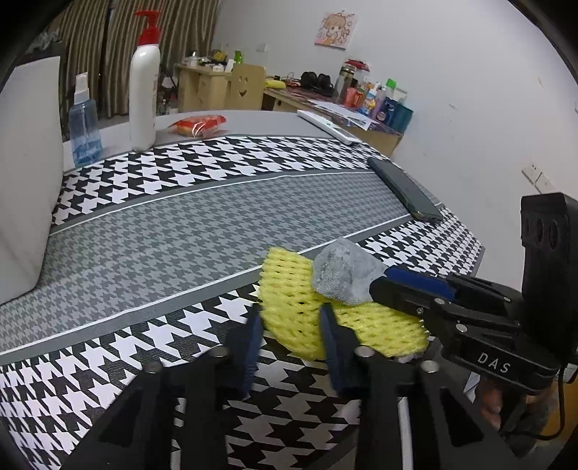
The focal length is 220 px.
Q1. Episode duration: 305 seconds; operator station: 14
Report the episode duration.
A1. 305 seconds

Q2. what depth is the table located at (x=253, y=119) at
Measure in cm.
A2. 38.0 centimeters.

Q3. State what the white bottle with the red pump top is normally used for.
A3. Dispensing liquid

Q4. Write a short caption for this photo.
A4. Robot gripper handling cloths on a patterned table

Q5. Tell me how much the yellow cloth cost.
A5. I can't tell the yellow cloth's price from the photo.

